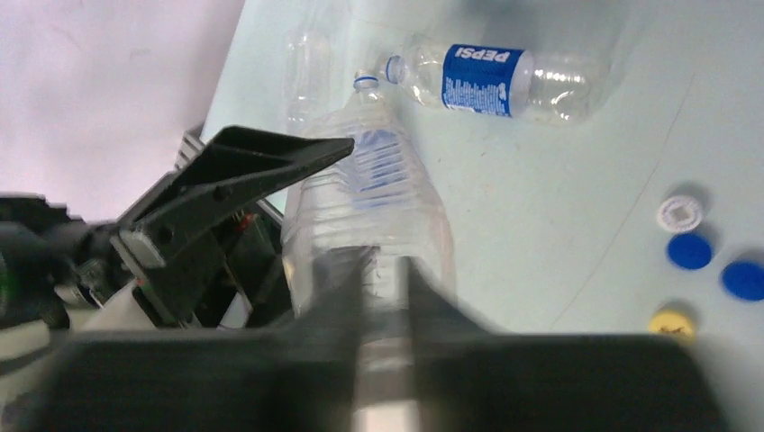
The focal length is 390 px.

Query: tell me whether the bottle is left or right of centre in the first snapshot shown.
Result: right
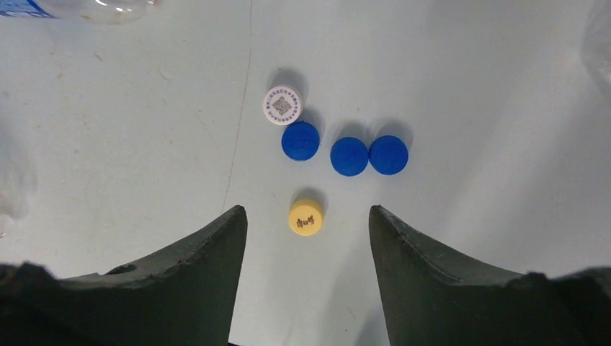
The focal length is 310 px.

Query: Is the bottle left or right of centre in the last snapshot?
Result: left
